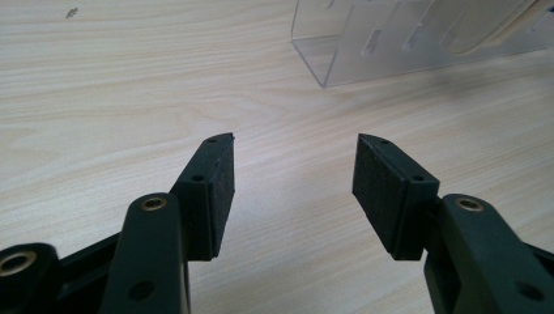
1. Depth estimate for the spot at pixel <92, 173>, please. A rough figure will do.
Roughly 6 inches from the viewpoint.
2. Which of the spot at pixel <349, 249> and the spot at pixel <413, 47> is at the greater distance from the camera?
The spot at pixel <413, 47>, I'd say.
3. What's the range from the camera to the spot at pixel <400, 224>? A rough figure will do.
Looks like 3 inches.
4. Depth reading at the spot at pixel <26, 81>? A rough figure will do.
7 inches from the camera.
